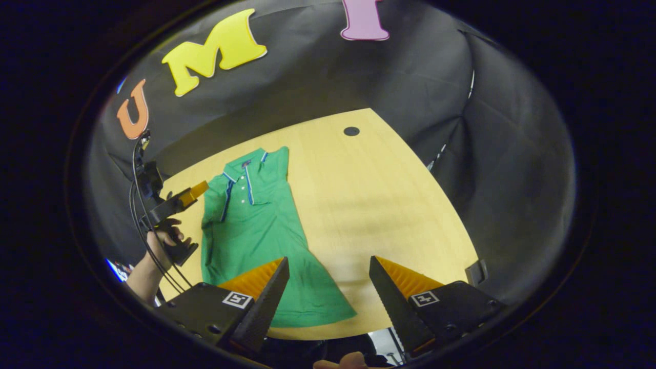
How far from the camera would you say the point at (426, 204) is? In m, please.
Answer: 0.327 m
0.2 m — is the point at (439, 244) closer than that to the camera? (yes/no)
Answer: no
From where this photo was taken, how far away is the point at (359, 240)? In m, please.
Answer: 0.315 m
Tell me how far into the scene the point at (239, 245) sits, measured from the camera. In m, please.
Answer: 0.343 m
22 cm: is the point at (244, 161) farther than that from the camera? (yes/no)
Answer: yes
